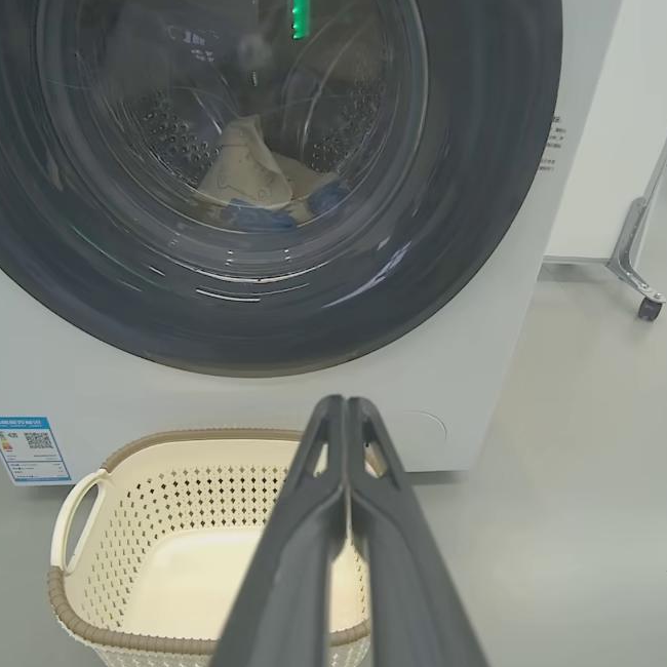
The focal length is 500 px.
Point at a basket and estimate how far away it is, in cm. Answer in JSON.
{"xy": [144, 587], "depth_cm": 48.3}
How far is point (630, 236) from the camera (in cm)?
113.7
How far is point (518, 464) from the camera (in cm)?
80.4
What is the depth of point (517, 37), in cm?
34.8
